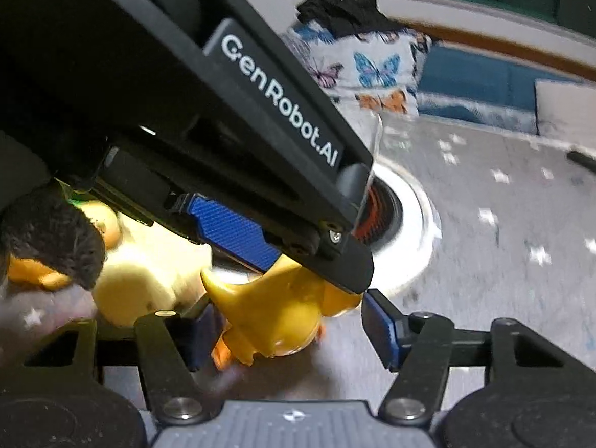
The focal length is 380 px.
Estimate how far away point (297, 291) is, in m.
0.14
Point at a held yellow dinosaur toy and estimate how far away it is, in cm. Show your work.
Position in the image: (278, 311)
Edge pixels: (273, 263), (292, 354)
Span in pixels = √((292 − 273)² + (354 − 263)²) = 93 px
Real span ≈ 3.6 cm
Depth = focal length × real span ÷ span in pixels = 380 × 3.6 ÷ 93 = 14.7 cm
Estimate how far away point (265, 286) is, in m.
0.14
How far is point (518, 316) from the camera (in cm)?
22.3
